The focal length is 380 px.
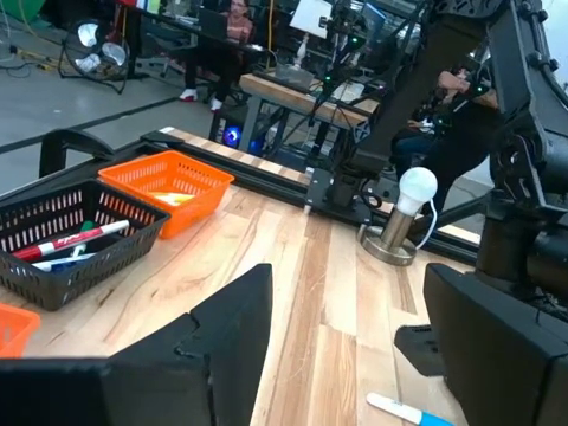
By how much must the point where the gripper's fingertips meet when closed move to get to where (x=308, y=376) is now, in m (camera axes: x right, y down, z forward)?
(0.004, 0.136, 0.253)

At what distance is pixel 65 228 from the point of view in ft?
1.465

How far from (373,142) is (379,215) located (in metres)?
0.160

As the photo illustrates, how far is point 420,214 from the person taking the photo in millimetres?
687

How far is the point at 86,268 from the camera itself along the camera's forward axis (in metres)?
0.359

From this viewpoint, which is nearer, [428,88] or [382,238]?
[428,88]

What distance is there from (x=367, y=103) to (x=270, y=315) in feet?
7.204

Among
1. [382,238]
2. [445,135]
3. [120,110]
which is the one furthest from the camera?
[120,110]

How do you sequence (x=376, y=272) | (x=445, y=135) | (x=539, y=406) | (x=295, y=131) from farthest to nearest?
1. (x=295, y=131)
2. (x=445, y=135)
3. (x=376, y=272)
4. (x=539, y=406)

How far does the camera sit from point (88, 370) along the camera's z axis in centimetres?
3.7

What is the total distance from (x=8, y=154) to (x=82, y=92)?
1.564 meters

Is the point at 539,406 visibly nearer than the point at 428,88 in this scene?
Yes

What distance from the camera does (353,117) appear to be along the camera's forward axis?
1919 millimetres

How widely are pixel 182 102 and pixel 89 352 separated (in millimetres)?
4363

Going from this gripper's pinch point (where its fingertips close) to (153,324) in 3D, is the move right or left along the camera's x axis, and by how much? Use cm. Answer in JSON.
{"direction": "left", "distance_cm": 14.1}

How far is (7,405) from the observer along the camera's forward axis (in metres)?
0.039

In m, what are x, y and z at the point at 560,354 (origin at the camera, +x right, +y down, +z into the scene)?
(0.043, 0.022, 0.055)

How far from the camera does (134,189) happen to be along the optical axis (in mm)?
467

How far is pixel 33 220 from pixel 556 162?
0.490 m

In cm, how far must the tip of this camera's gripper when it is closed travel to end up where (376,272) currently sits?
48.6

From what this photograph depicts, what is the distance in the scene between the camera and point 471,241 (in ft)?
2.432

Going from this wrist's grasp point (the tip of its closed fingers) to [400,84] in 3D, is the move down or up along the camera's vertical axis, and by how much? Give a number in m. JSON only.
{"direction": "up", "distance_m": 0.202}

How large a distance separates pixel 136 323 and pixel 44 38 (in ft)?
16.981

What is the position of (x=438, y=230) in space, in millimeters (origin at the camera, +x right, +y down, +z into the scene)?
(310, 34, 742)

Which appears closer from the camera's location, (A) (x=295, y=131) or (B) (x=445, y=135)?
(B) (x=445, y=135)

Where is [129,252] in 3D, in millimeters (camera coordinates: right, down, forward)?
(-160, 42, 415)

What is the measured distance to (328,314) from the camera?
453 millimetres
